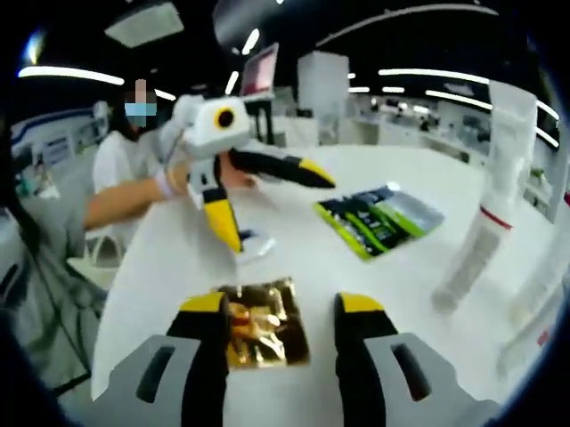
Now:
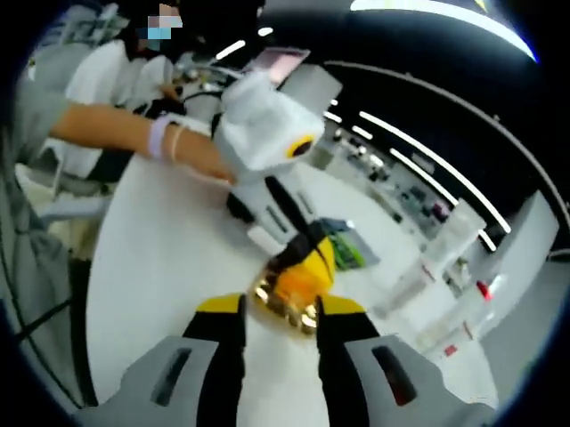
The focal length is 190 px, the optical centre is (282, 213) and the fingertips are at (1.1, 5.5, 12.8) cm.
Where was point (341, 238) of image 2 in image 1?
[380, 210]
